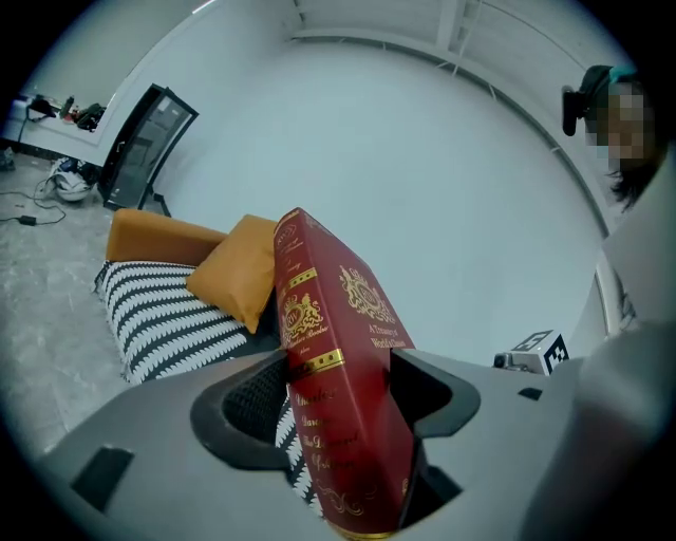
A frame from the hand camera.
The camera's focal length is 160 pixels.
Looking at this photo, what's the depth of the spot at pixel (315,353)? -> 94 millimeters
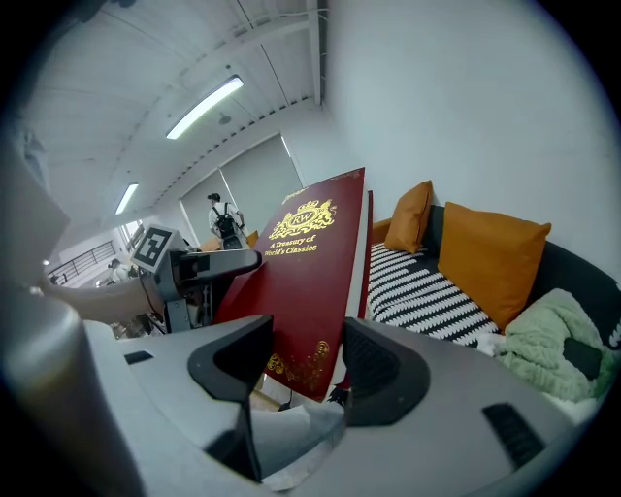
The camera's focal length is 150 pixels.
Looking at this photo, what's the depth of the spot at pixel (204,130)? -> 1881 millimeters
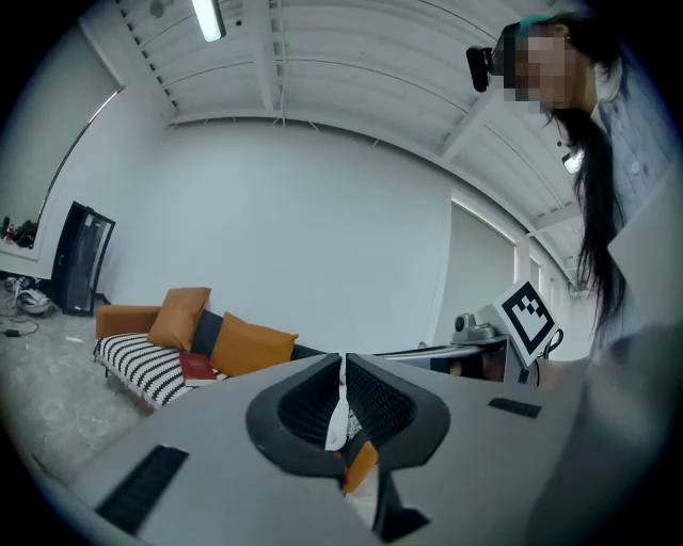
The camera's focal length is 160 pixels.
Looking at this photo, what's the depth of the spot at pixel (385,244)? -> 1300 millimeters
